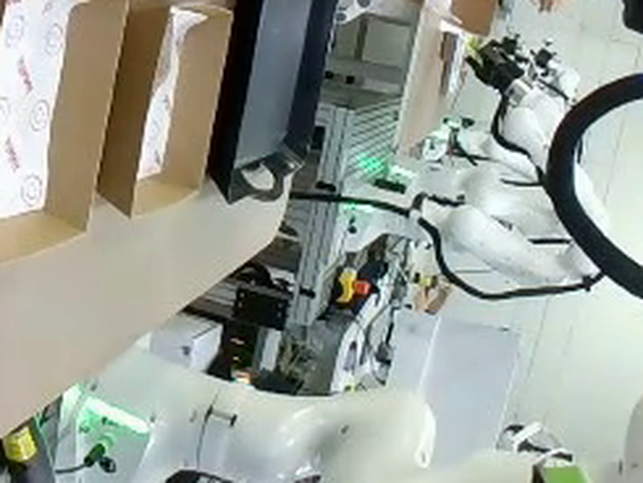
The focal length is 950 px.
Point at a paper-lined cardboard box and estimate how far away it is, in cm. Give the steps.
Pixel: (195, 48)
Opposite edges: (145, 211), (182, 4)
Apparent size = sqrt((182 - 145)^2 + (211 - 4)^2) = 210 px
True size ≈ 15.1 cm
Depth = focal length * true size / apparent size = 950 * 15.1 / 210 = 68.3 cm
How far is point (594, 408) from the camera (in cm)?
432.6
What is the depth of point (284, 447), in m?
1.031
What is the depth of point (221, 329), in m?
2.807
